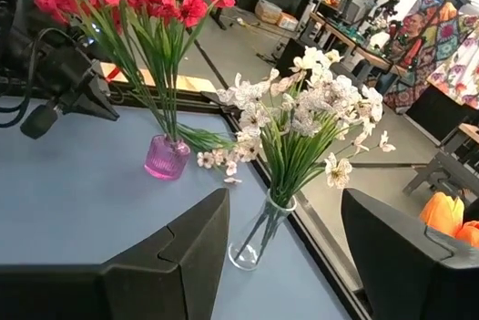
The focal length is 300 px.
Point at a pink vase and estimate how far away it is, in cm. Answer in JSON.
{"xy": [168, 154], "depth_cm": 51.5}
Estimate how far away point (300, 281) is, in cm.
50.1
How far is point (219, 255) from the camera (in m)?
0.086
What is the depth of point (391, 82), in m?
3.612
